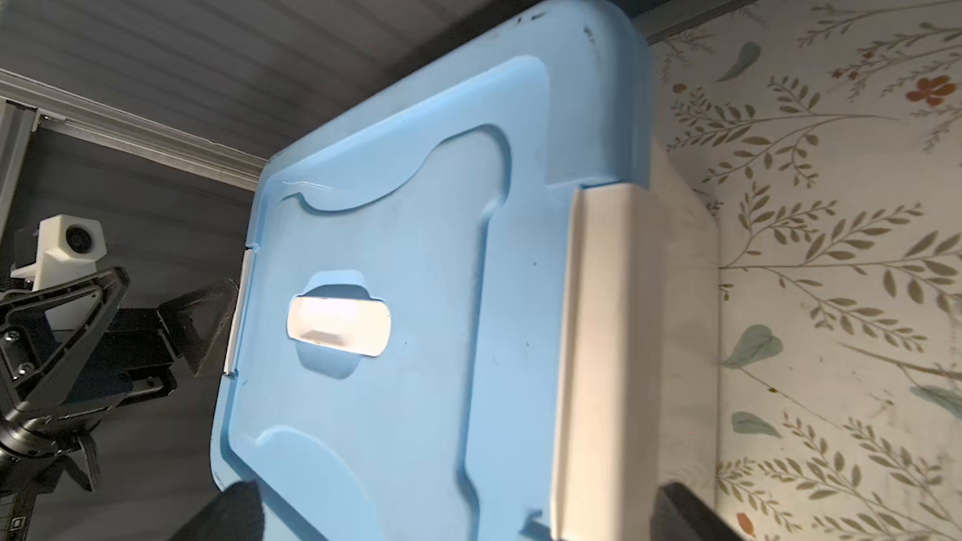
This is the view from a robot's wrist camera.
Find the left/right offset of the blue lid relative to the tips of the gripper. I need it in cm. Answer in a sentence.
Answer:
To line the gripper up with the blue lid, it needs to move 1.8 centimetres left.
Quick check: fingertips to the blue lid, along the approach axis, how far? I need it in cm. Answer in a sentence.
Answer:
The blue lid lies ahead of the gripper tips, along the gripper axis, by 12.7 centimetres.
